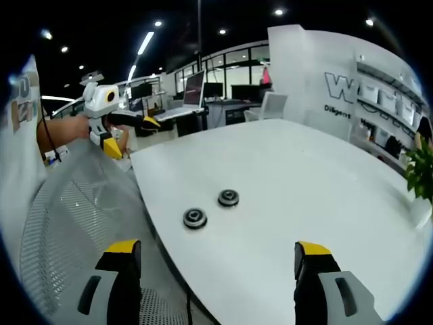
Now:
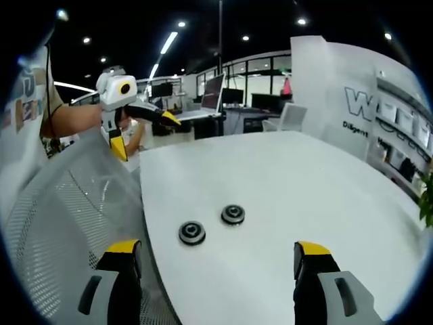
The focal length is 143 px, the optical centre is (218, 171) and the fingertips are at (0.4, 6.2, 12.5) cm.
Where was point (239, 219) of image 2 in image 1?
[234, 201]
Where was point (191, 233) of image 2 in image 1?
[194, 218]
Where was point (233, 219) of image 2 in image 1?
[229, 201]
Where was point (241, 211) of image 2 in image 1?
[236, 194]
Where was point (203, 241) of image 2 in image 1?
[206, 224]
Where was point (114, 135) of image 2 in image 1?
[105, 137]
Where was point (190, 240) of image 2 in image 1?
[194, 224]
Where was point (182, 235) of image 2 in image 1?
[186, 220]
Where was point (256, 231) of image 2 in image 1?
[251, 210]
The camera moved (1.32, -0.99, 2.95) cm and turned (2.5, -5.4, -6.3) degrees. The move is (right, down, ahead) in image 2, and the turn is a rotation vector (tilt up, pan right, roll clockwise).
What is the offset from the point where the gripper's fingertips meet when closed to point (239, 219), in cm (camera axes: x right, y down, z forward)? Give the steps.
Same point in image 1: (234, 201)
Lens distortion: small
With the camera's turn undone = (234, 201) rotated by (-2.5, 5.4, 6.3) degrees = (244, 210)
Shift in y = 210 - 219 = -9 px, too small to triangulate
Estimated depth ≈ 23.7 cm
Right of the camera ≈ 3.6 cm
Down from the camera ≈ 8.2 cm
Offset = (right, down, depth) - fingertips = (3.6, 8.2, 23.7) - (0.4, 6.2, 12.5) = (3.2, 2.0, 11.2) cm
Between the fingers? no
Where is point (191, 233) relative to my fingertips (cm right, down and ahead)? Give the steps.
Same point in image 1: (194, 218)
Lens distortion: too large to triangulate
Estimated depth ≈ 20.5 cm
Right of the camera ≈ -4.2 cm
Down from the camera ≈ 9.5 cm
Offset = (right, down, depth) - fingertips = (-4.2, 9.5, 20.5) - (0.4, 6.2, 12.5) = (-4.6, 3.3, 8.0) cm
Between the fingers? no
